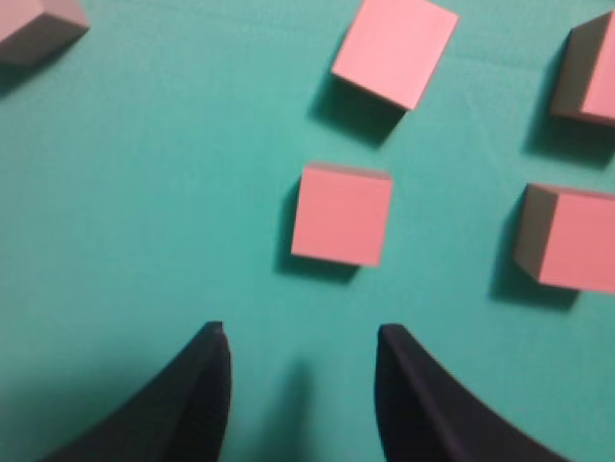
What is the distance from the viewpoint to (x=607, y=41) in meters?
0.149

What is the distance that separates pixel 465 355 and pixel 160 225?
5.21 inches

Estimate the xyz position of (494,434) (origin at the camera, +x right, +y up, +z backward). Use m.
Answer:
(0.028, -0.030, -0.075)

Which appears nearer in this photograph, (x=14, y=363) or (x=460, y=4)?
(x=460, y=4)

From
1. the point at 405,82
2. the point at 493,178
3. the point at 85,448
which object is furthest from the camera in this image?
the point at 493,178

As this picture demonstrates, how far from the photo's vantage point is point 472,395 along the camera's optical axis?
0.284 ft

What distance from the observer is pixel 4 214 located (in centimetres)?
20.6

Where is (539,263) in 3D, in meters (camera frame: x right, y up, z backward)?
(0.076, -0.010, -0.164)

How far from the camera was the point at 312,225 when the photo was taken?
0.544 feet

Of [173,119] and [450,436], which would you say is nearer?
[450,436]

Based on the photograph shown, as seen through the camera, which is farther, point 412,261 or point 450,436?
point 412,261

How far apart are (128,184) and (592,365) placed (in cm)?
19.6

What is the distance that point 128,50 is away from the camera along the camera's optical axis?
189mm

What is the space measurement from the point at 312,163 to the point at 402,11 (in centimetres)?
5.9

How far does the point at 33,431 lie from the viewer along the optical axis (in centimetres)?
22.6

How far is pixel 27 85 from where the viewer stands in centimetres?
19.5

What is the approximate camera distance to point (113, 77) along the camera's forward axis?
19.1 centimetres

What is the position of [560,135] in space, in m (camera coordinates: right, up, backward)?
(0.091, 0.034, -0.179)

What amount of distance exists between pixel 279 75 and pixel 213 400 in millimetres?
125

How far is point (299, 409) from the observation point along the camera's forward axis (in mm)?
213

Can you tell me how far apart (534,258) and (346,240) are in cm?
6.4

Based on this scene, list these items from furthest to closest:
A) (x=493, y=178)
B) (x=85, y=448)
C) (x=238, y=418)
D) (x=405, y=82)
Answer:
(x=238, y=418) > (x=493, y=178) > (x=405, y=82) > (x=85, y=448)
